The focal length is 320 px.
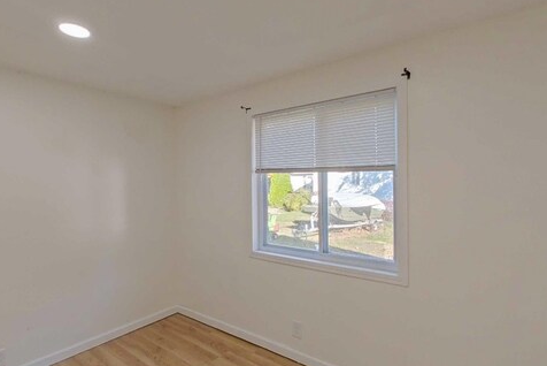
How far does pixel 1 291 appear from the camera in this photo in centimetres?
239

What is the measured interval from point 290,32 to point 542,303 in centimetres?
199

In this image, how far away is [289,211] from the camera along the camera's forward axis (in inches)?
109

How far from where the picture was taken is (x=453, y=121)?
182 cm

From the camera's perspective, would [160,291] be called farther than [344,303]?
Yes

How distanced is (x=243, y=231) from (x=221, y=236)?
0.32 meters

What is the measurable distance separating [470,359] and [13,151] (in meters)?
3.39

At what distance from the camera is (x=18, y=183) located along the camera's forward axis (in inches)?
97.3

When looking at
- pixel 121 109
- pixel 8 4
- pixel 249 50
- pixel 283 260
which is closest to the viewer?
pixel 8 4

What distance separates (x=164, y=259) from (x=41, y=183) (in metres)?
1.40

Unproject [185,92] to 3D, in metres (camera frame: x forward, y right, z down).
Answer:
(3.04, -0.84, -0.86)

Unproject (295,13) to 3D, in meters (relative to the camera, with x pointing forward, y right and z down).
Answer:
(1.66, 0.12, -0.90)

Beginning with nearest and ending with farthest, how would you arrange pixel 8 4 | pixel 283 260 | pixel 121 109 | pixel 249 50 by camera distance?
pixel 8 4 < pixel 249 50 < pixel 283 260 < pixel 121 109

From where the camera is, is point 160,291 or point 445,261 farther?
point 160,291

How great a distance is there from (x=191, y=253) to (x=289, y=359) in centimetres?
150

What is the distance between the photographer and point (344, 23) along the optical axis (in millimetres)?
1768

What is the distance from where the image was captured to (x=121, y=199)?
3126mm

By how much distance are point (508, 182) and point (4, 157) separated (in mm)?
3337

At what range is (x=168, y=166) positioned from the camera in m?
3.55

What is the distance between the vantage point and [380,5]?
159 centimetres

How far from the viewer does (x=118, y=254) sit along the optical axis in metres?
3.11

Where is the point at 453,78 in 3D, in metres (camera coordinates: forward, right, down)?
(1.81, 1.06, -0.61)
